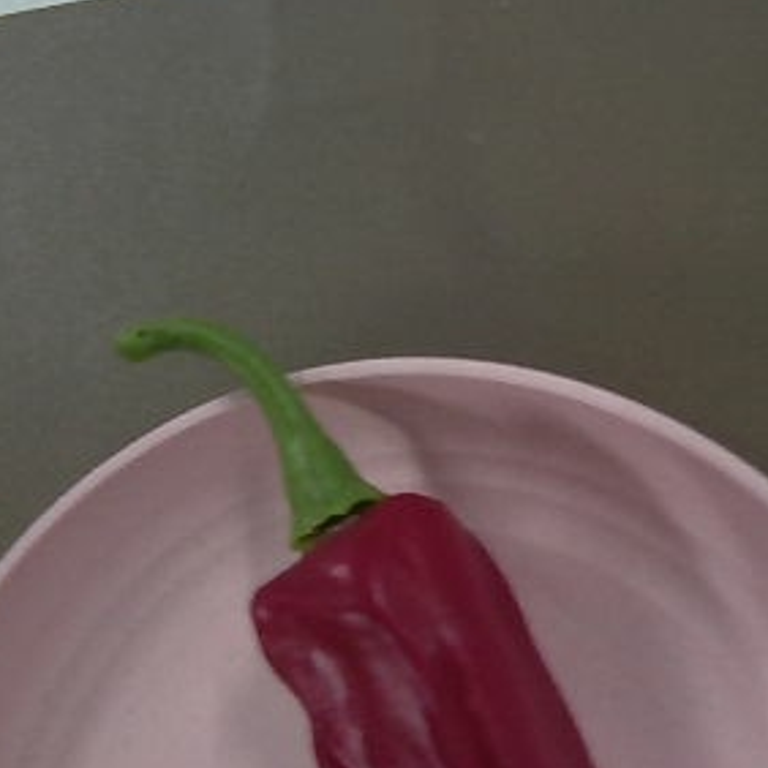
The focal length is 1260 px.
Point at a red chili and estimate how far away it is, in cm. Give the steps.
Position in the image: (450, 753)
Endpoints: (289, 686), (510, 593)
Size in pixels = sqrt((510 - 289)^2 + (686 - 593)^2) = 240 px
Actual size: about 3.5 cm
Depth = focal length * actual size / size in pixels = 1260 * 3.5 / 240 = 18.4 cm
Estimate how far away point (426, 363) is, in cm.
21.1
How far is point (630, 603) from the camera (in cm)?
21.4
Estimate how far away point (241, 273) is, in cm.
26.3
